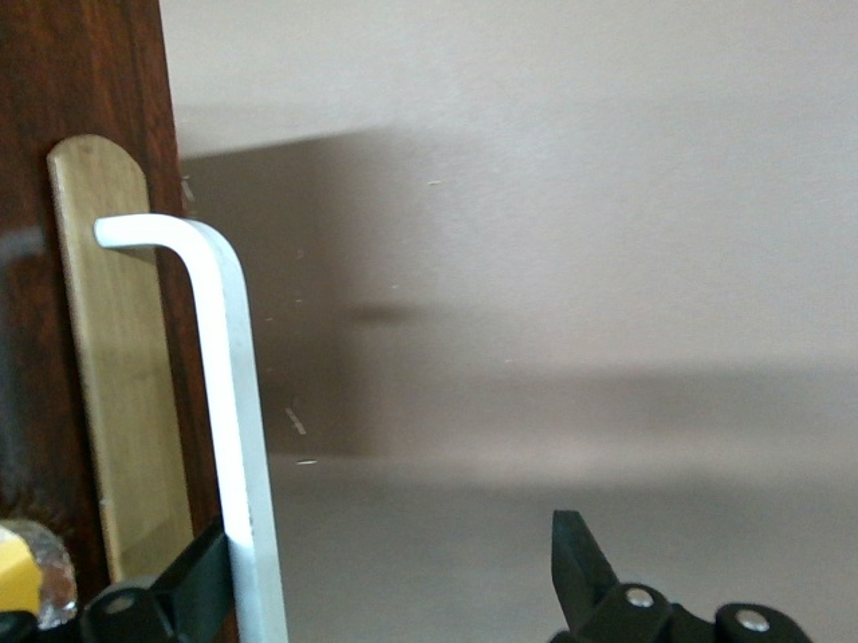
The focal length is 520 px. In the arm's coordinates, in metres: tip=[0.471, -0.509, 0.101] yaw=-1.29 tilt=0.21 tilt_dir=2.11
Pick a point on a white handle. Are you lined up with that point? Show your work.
White handle: at (207, 253)
Going straight down, the gripper lands at: (456, 417)
Offset right in the picture ≈ -0.034 m
Offset up in the picture ≈ 0.086 m
Picture right, in the arm's axes = (cos(yaw), sin(yaw)) = (cos(-1.29), sin(-1.29)) = (0.277, -0.961)
Picture up, in the arm's axes = (-sin(yaw), cos(yaw)) = (0.961, 0.277)
Move = offset right × picture right + offset up × picture up = -0.034 × (0.277, -0.961) + 0.086 × (0.961, 0.277) = (0.073, 0.056) m
New position = tip + move = (0.471, -0.509) + (0.073, 0.056) = (0.544, -0.453) m
Distance to move = √(0.073² + 0.056²) = 0.092 m
Lined up (within 0.02 m)? 0.092 ≥ 0.02, so no
